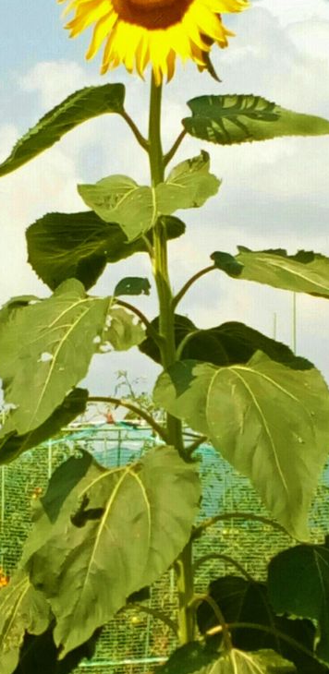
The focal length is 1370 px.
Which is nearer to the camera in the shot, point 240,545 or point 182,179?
point 182,179

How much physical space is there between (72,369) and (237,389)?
0.28 meters

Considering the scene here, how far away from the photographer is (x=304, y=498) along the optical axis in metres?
2.15

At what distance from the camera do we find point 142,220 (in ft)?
7.39

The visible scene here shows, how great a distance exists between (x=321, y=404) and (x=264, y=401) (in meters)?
0.10

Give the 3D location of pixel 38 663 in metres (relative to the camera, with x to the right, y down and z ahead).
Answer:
(-0.24, 0.63, 2.64)

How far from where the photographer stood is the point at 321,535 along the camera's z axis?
6945mm

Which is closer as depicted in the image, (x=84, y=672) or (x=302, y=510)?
(x=302, y=510)

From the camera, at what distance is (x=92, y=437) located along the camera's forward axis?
6.58m

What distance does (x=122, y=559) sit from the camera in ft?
7.31

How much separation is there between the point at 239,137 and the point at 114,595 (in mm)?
856

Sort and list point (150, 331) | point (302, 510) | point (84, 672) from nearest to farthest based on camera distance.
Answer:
point (302, 510)
point (150, 331)
point (84, 672)

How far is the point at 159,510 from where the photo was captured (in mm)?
2260

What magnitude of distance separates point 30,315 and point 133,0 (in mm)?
590

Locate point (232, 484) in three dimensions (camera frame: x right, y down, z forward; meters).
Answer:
(0.35, 0.75, 6.99)

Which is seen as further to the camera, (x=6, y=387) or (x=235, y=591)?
(x=235, y=591)

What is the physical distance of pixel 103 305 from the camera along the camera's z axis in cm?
237

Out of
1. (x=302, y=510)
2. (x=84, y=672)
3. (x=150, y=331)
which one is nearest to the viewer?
(x=302, y=510)

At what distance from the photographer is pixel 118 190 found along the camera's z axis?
249 centimetres

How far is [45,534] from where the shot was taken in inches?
90.2

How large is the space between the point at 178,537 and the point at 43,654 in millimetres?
583

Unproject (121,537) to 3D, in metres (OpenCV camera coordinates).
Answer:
(-0.07, 0.33, 2.25)

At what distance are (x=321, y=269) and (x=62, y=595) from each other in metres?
0.76
